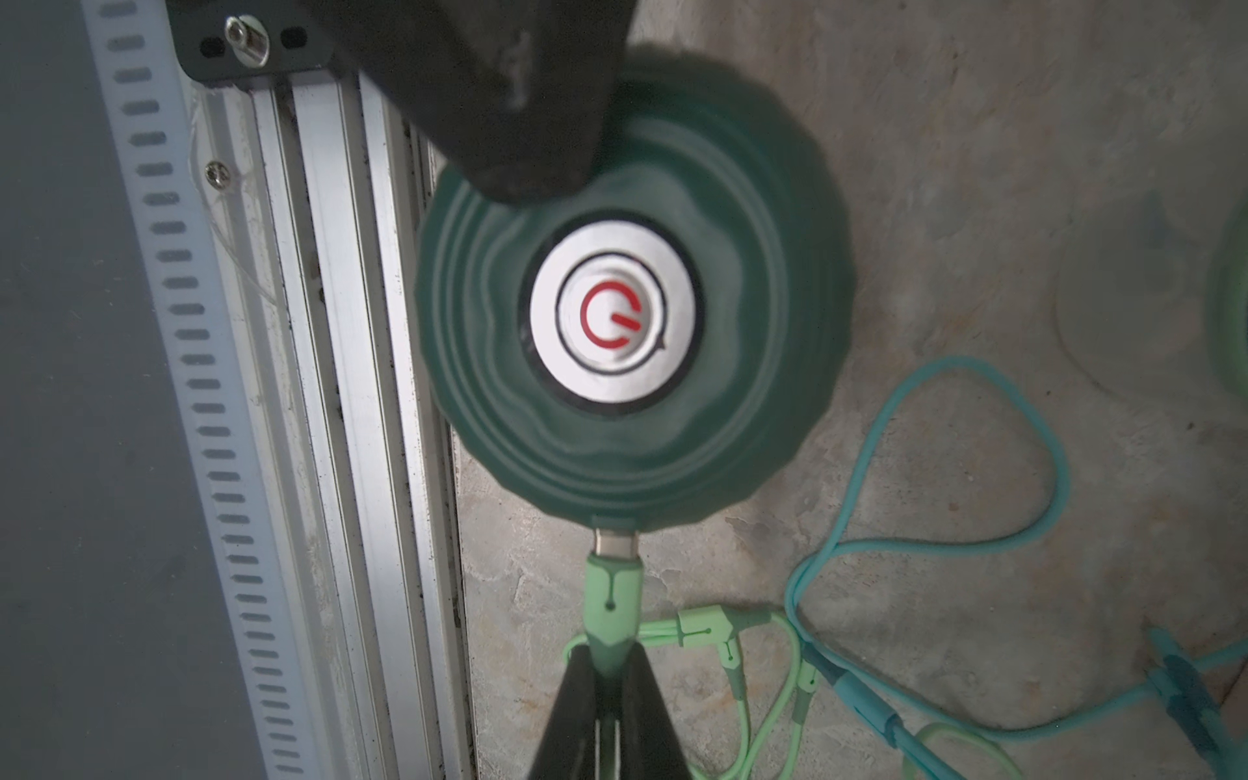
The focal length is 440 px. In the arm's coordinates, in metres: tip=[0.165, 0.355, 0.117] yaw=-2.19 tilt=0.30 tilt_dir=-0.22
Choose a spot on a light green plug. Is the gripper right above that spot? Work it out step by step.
Light green plug: at (611, 595)
Spot straight below the gripper: (634, 490)
Error right in the image ≈ 0.002 m
Error up in the image ≈ 0.022 m (measured in the arm's xy plane; from this camera angle, the point appears below the landing spot)
Image right, in the arm's axes = (cos(yaw), sin(yaw)) = (cos(-2.19), sin(-2.19)) = (-0.580, -0.814)
Image up, in the arm's axes = (-sin(yaw), cos(yaw)) = (0.814, -0.580)
Move = error right · image right + error up · image up = 0.002 · (-0.580, -0.814) + 0.022 · (0.814, -0.580) = (0.017, -0.014) m
Target = tip + move = (0.165, 0.355) + (0.017, -0.014) = (0.182, 0.341) m
Length of the move = √(0.017² + (-0.014)²) = 0.022 m
Lined up (within 0.02 m)? 0.022 ≥ 0.02, so no
